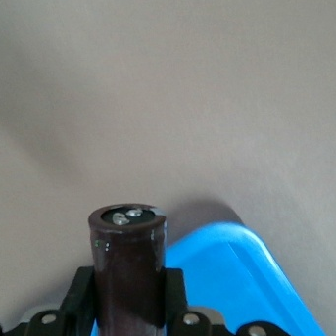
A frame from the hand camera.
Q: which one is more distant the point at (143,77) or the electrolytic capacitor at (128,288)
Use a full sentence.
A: From the camera's viewpoint, the farther of the point at (143,77) and the electrolytic capacitor at (128,288) is the point at (143,77).
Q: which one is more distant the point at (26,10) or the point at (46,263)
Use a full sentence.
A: From the camera's viewpoint, the farther of the point at (26,10) and the point at (46,263) is the point at (46,263).
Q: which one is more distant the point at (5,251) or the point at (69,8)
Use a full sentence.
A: From the camera's viewpoint, the farther of the point at (5,251) and the point at (69,8) is the point at (5,251).
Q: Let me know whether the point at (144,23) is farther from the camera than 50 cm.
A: No
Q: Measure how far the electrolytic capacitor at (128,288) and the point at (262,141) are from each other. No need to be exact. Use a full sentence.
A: Between the electrolytic capacitor at (128,288) and the point at (262,141), the distance is 19 cm.
